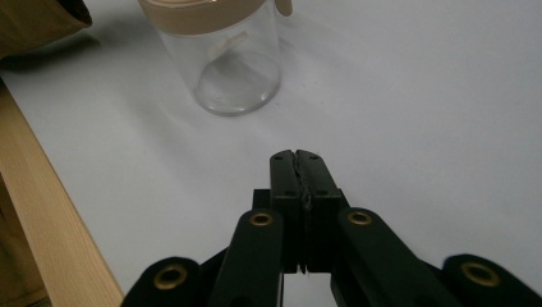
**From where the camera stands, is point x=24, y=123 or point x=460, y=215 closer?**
Point x=460, y=215, by the look of it.

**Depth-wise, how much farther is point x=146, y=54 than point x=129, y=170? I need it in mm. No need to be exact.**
Close to 64 mm.

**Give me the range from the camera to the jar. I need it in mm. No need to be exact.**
The camera is 171 mm from the jar.

